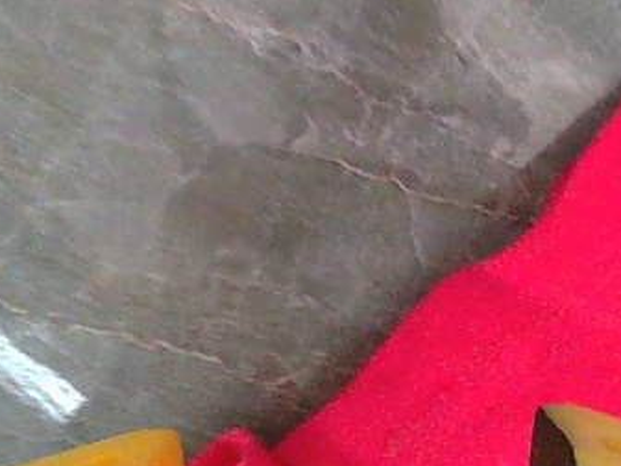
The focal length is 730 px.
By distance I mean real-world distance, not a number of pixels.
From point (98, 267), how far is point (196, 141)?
29 mm.
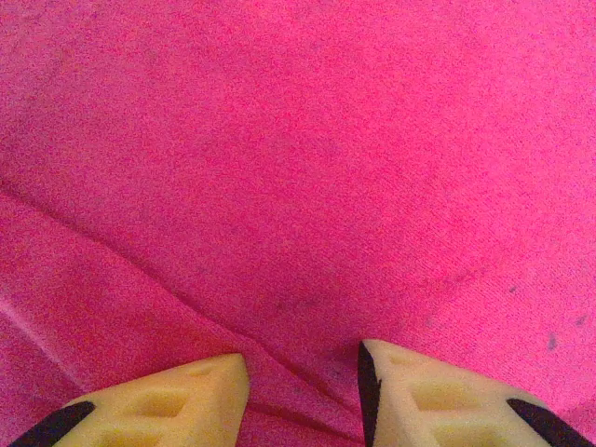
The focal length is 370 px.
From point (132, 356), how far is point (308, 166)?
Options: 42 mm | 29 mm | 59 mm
59 mm
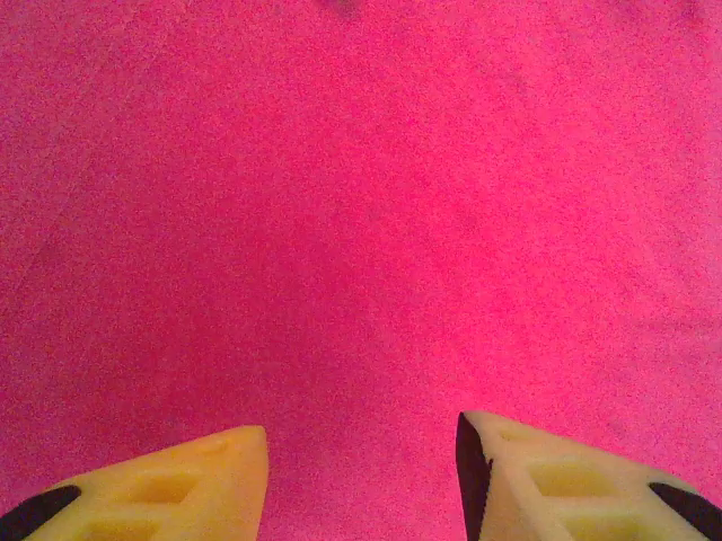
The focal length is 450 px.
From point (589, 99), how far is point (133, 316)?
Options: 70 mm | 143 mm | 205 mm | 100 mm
143 mm
